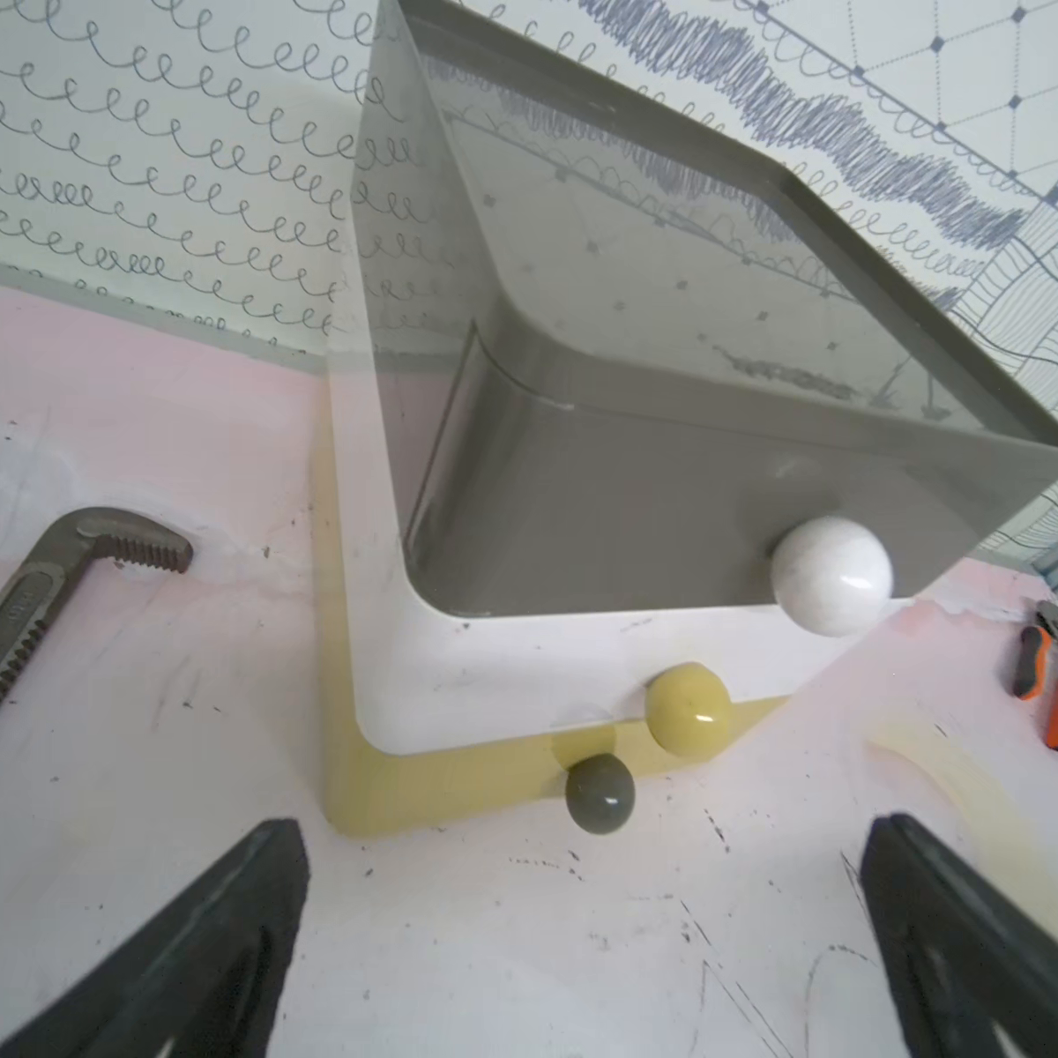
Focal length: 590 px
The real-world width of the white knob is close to 2.8 centimeters.
